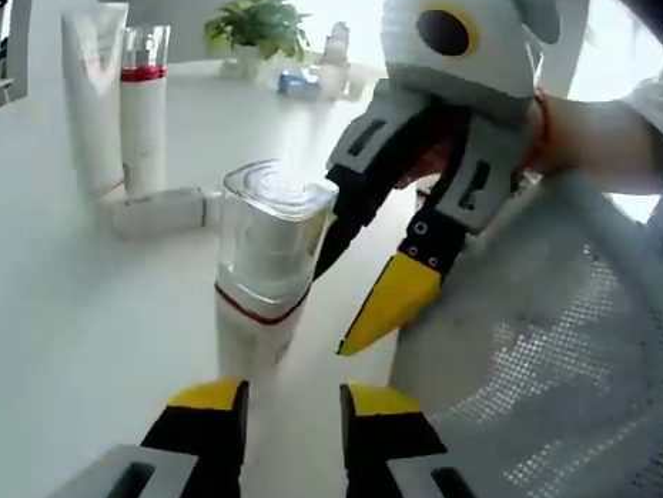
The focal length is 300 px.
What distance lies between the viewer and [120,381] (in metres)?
0.124

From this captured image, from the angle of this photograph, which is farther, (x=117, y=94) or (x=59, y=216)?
(x=59, y=216)

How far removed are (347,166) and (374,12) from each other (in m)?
2.297

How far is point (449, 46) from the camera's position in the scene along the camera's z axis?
0.096 metres

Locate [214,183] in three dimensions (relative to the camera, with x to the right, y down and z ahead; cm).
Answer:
(-12.6, -7.2, 30.5)

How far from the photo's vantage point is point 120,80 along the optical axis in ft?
0.547

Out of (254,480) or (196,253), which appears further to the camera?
(196,253)

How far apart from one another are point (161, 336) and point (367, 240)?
0.665 feet

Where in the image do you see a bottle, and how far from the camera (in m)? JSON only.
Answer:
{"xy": [267, 266], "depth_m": 0.081}

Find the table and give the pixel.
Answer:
[12, 301]

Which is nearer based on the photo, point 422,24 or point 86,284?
point 422,24

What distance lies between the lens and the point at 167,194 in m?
0.217

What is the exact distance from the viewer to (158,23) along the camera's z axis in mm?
1858

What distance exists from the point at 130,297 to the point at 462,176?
206 millimetres

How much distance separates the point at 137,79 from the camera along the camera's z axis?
173 millimetres

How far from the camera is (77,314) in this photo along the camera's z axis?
14.1 cm

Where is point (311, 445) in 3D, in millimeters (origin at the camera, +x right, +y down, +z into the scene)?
(-8, 103, 134)

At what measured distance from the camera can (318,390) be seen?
16.2cm
